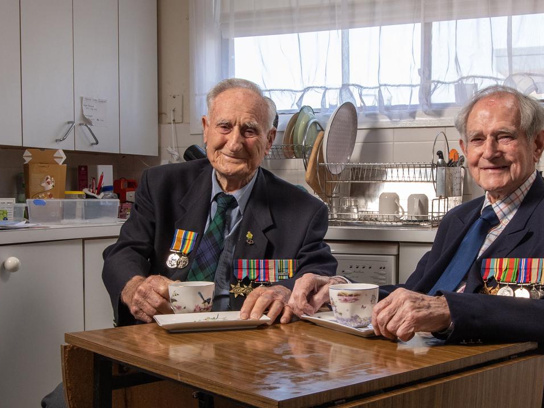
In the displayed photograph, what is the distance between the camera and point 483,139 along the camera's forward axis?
156cm

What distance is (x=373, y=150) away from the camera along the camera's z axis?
314cm

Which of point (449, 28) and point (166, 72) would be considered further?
point (166, 72)

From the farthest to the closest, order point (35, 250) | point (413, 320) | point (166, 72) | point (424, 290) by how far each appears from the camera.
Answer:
1. point (166, 72)
2. point (35, 250)
3. point (424, 290)
4. point (413, 320)

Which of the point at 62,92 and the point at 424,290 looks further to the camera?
the point at 62,92

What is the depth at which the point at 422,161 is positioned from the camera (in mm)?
3034

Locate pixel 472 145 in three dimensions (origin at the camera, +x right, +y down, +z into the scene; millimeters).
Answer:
(510, -148, 1584)

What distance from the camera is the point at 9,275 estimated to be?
2323 mm

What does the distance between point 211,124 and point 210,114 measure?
0.04 metres

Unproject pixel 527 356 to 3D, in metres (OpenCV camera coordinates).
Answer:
(0.46, 0.28, 1.12)

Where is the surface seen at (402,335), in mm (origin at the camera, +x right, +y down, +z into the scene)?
(228, 229, 1094)

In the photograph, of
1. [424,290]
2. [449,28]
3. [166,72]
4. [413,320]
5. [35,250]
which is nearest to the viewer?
[413,320]

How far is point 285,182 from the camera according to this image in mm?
1902

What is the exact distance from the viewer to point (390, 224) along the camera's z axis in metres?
2.75

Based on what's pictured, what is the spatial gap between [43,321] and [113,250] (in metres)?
0.90

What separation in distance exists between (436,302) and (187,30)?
290cm

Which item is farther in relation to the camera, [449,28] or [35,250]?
[449,28]

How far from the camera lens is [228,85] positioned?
5.85 feet

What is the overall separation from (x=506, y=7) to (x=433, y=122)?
1.99 feet

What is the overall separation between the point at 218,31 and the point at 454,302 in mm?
2723

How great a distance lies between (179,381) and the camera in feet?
3.00

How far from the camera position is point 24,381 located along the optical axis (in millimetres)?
2365

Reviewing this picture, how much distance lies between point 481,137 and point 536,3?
1.59 metres
